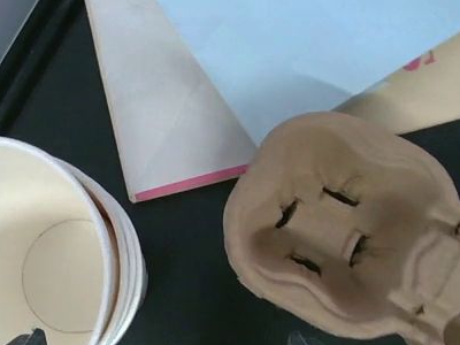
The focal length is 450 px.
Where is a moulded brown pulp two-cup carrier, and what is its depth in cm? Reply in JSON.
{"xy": [351, 230], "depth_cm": 26.3}
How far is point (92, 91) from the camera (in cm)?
33.1
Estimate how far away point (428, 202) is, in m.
0.229
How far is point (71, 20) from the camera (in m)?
0.351
